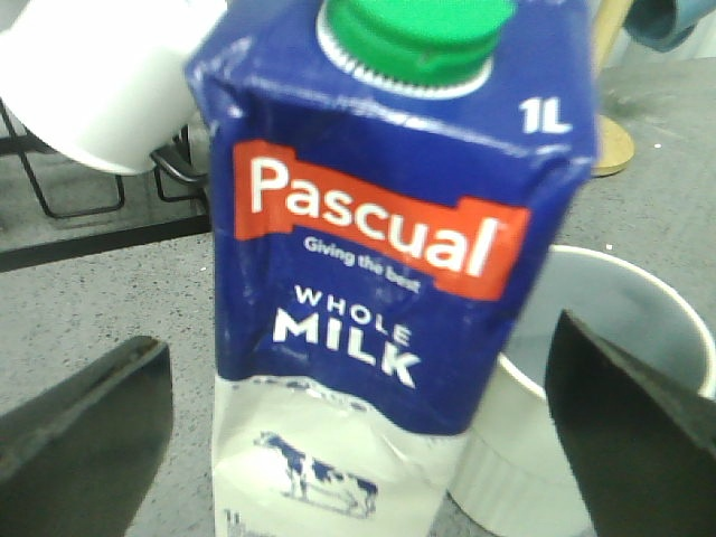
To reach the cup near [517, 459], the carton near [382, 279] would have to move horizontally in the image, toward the right.
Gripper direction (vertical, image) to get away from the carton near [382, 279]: down.
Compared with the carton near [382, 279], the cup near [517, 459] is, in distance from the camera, farther.
